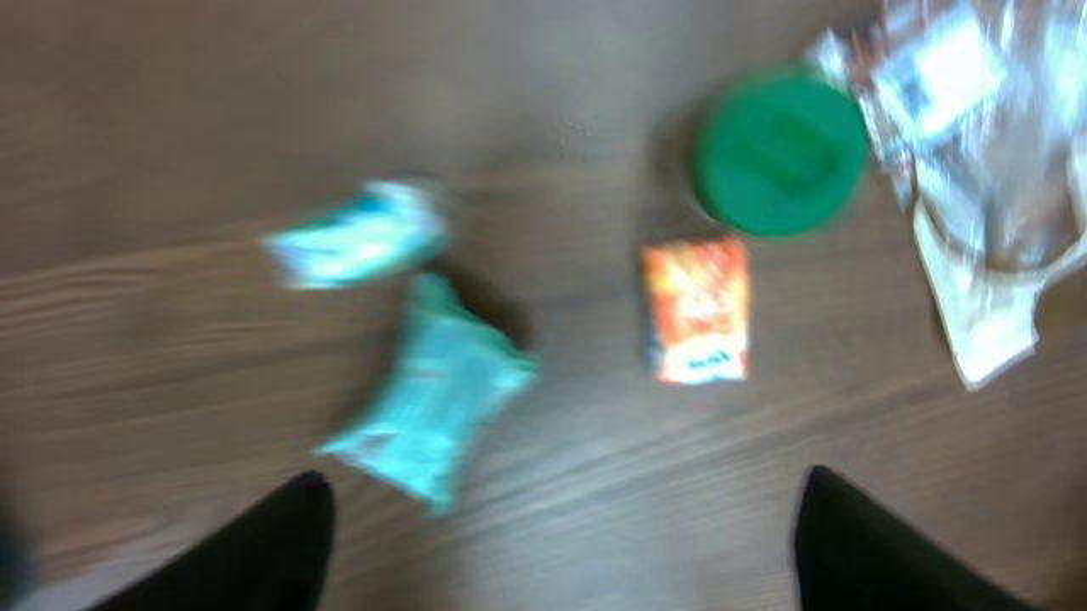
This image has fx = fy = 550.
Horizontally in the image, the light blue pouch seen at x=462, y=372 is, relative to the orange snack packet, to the left.
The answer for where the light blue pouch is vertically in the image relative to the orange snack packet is down.
